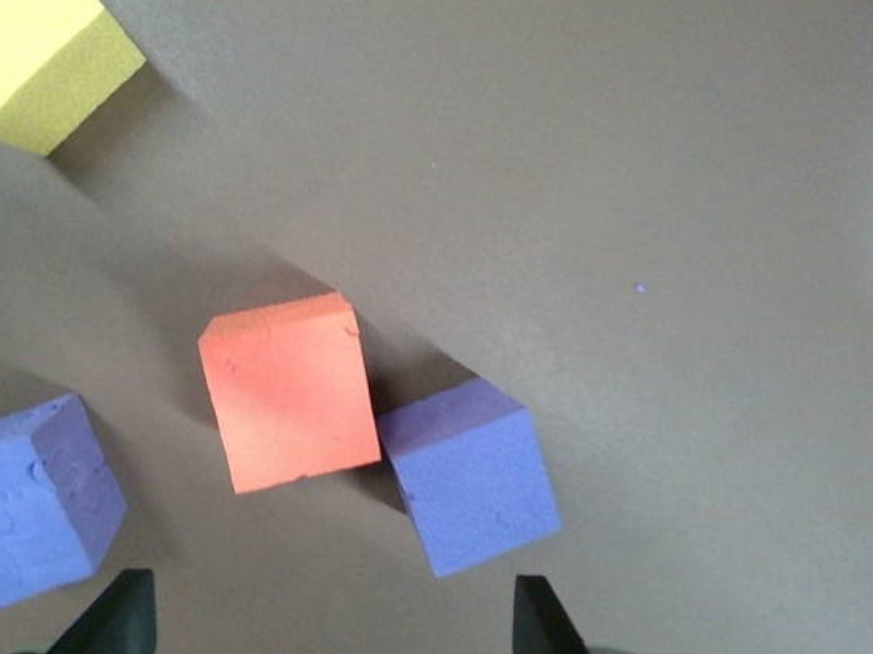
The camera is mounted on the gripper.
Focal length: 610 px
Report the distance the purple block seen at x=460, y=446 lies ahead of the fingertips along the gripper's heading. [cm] 8.7cm
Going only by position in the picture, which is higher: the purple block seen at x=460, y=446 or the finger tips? The purple block seen at x=460, y=446
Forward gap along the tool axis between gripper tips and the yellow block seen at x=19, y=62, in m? 0.045m
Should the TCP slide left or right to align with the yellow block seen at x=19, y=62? Left
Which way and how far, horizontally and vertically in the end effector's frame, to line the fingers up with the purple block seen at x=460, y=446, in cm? 4.6cm right and 2.6cm up
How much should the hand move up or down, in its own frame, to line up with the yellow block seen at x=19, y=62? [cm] 16.0cm up
